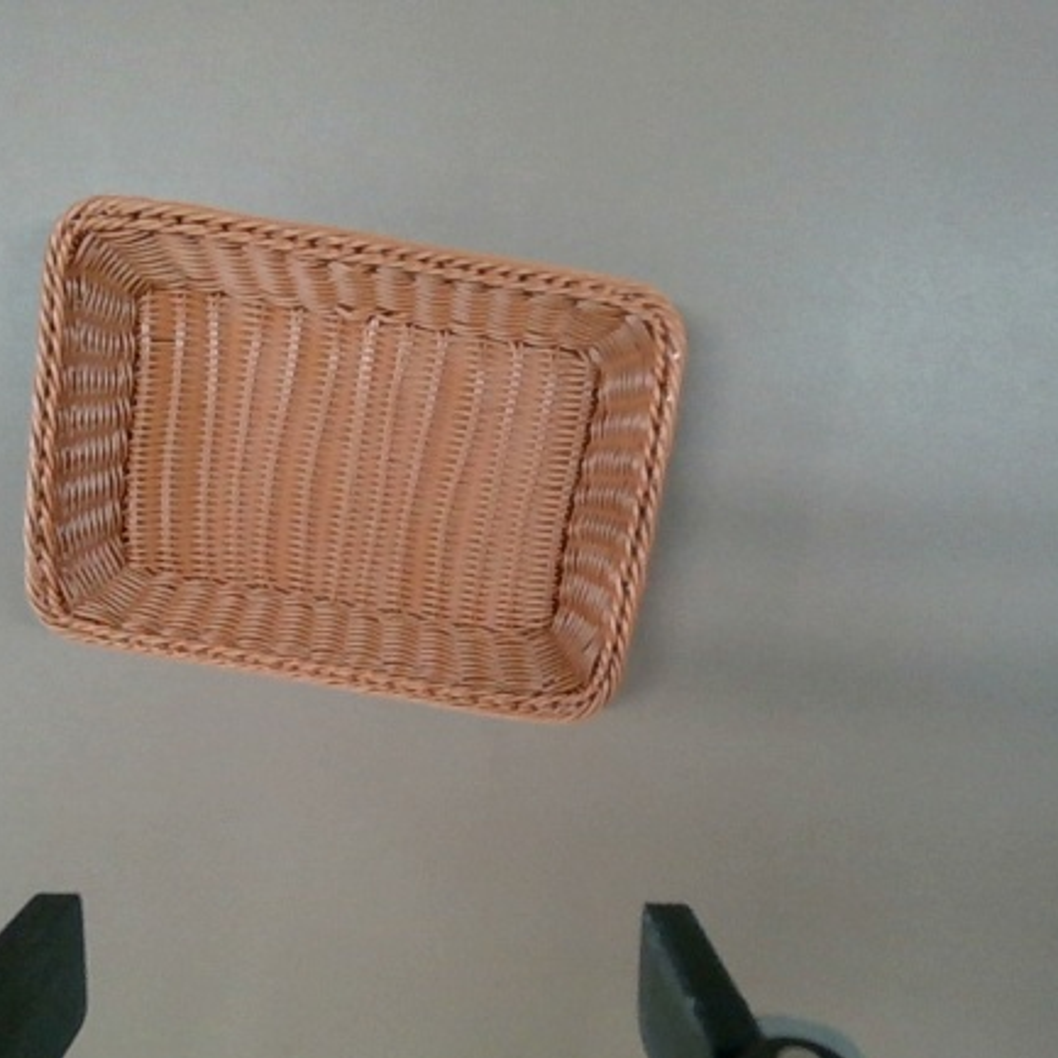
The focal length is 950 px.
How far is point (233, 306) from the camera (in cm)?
55.6
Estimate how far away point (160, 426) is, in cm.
57.3
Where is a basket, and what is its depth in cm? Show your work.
Position in the image: (335, 458)
Endpoints: (35, 405), (654, 513)
Span in pixels = √((654 − 35)² + (513 − 405)²) = 628 px
Actual span ≈ 34.3 cm
Depth = focal length × actual span / span in pixels = 950 × 34.3 / 628 = 51.9 cm
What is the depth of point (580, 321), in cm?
52.2
